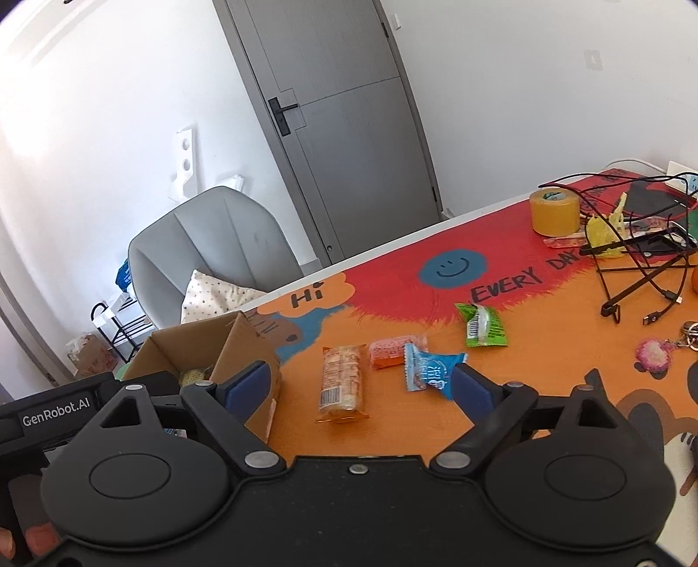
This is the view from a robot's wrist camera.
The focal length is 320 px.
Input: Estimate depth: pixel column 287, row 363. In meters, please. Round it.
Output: 0.39 m
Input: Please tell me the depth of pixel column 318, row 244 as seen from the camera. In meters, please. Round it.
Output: 2.03 m
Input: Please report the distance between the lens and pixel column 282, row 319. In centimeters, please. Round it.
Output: 47 cm
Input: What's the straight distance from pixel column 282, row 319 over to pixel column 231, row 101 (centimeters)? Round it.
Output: 160 cm
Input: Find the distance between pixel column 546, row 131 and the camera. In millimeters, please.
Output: 797 mm
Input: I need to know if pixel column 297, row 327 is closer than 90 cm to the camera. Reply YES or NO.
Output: YES
